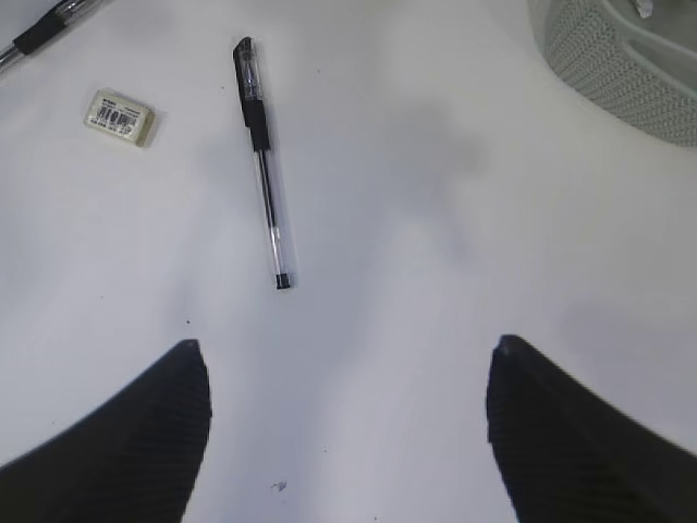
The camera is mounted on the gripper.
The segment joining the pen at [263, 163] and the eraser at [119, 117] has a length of 8.7 centimeters.
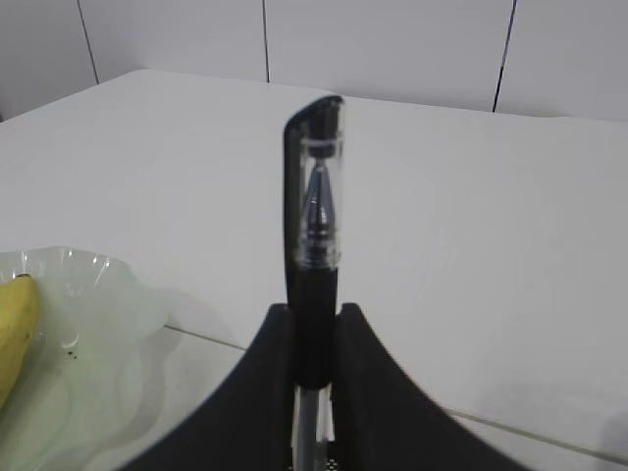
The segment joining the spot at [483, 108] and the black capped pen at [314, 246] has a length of 71.2 centimeters.
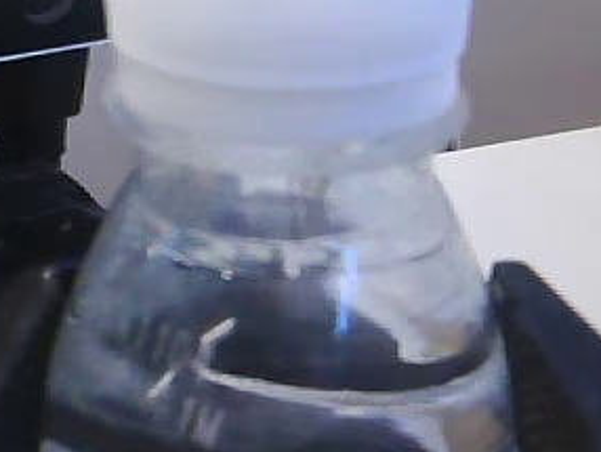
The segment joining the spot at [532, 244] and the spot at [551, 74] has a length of 85.3 centimeters.
